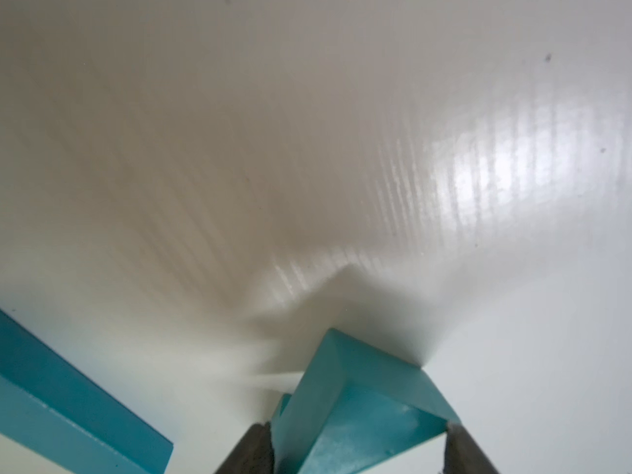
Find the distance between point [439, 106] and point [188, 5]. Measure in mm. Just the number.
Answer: 52
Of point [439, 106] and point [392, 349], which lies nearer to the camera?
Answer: point [439, 106]
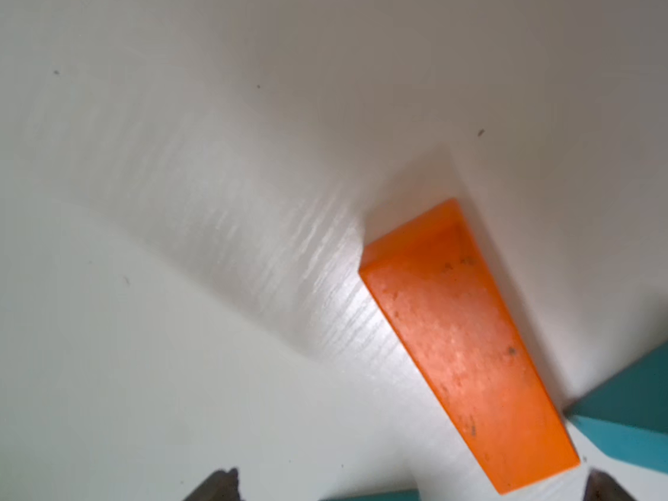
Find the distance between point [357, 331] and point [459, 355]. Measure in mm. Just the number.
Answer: 33
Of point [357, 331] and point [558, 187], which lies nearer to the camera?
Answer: point [558, 187]
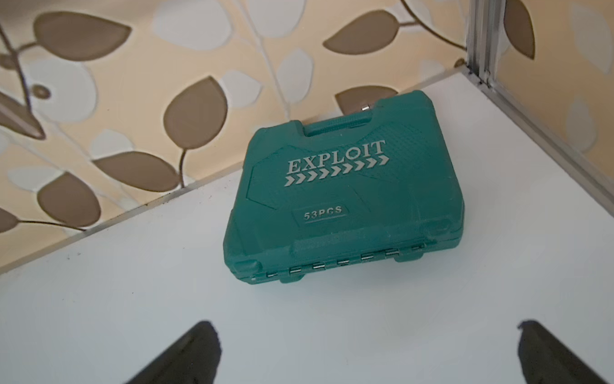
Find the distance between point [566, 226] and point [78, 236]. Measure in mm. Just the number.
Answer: 659
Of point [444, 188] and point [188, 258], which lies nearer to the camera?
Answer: point [444, 188]
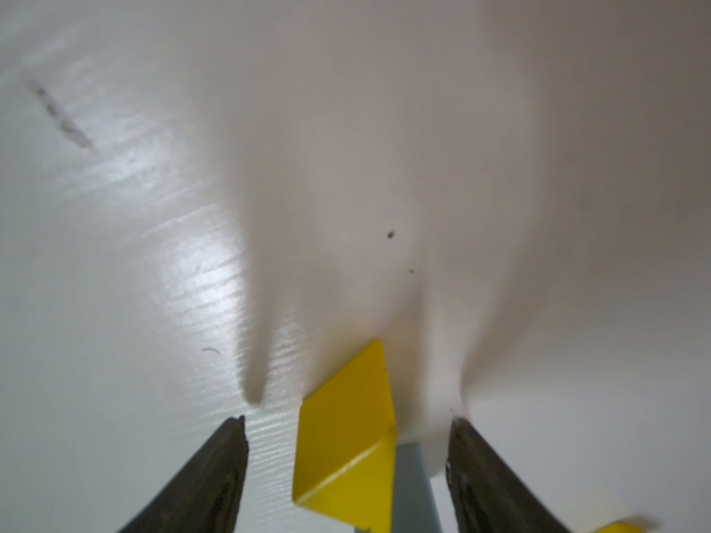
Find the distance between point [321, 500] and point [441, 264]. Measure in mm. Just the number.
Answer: 67
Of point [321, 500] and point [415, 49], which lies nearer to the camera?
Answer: point [415, 49]
